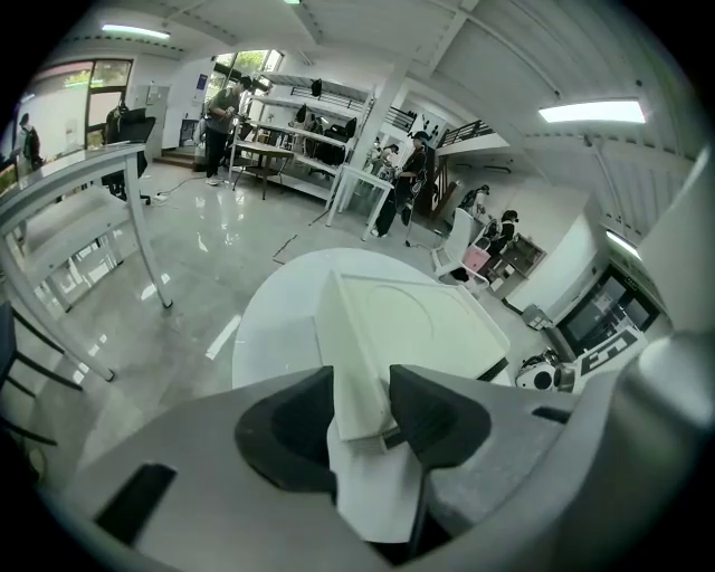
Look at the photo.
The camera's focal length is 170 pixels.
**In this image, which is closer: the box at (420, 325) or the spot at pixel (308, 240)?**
The box at (420, 325)

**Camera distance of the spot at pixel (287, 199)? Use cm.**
About 227.3 centimetres

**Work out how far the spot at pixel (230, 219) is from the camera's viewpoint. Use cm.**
About 144.4 centimetres

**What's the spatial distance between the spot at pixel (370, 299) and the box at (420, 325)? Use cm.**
About 6.1 centimetres

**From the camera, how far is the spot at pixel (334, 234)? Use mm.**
About 2001 millimetres

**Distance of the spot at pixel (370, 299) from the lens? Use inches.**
About 6.4 inches

